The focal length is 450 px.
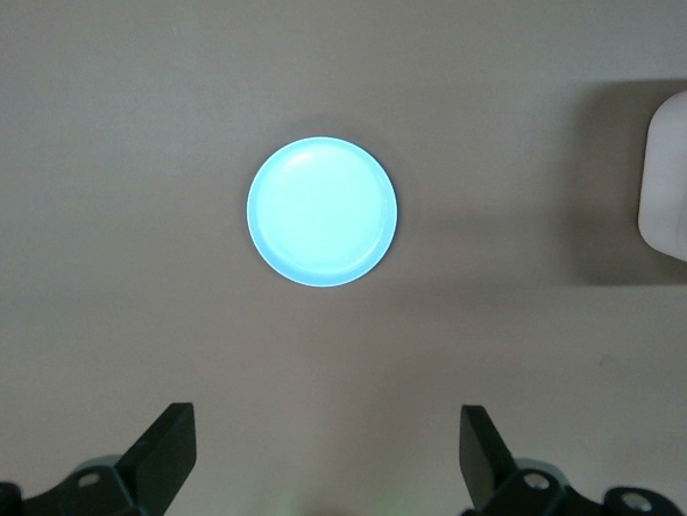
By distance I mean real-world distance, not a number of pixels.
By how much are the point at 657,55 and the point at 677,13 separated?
4.8 cm

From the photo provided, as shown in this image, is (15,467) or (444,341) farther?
(15,467)

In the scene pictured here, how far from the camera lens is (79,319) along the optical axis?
61.6 centimetres

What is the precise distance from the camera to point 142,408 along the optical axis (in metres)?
0.641

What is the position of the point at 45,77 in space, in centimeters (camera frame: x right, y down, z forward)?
(-36.0, -21.9, 55.3)

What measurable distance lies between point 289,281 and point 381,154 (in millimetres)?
202

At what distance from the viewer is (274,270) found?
0.595 m

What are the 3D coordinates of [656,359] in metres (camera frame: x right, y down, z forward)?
(0.432, 0.140, 0.605)

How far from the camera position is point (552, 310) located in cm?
59.6

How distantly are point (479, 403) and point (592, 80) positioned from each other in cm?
44.3

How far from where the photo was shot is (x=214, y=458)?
654 millimetres

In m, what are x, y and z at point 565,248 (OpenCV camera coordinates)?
(0.289, -0.012, 0.578)

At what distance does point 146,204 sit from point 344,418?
0.393 meters

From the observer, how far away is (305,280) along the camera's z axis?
22.87 inches

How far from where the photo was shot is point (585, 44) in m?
0.527

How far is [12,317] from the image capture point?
61.7 centimetres

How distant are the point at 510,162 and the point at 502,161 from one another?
0.034 feet

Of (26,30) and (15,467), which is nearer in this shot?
(26,30)

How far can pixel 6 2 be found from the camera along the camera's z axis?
537mm

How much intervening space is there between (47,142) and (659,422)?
0.905 m

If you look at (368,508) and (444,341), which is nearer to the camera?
(444,341)
